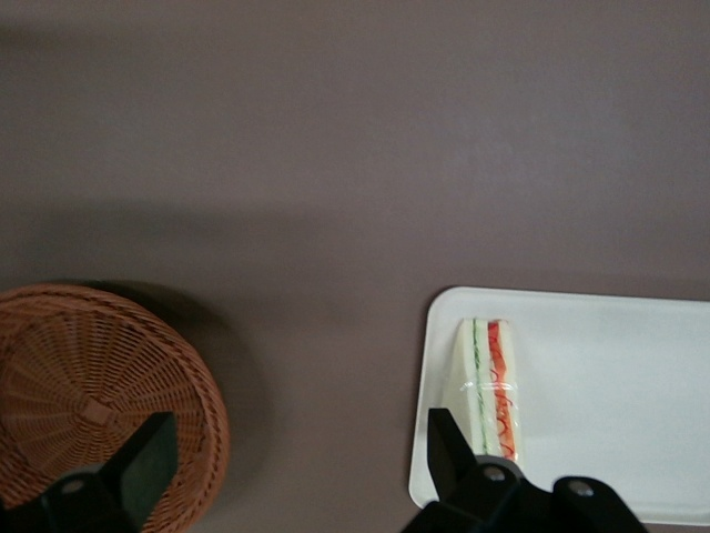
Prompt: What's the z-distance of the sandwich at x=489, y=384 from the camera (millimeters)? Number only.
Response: 412

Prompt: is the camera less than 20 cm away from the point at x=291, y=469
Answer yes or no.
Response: no

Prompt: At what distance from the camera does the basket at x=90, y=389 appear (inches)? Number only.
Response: 17.4

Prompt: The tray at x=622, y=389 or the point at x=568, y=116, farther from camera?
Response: tray at x=622, y=389

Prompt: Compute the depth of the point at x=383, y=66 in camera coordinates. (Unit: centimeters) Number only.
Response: 39.0

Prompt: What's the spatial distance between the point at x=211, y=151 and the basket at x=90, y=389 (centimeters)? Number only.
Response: 27.4

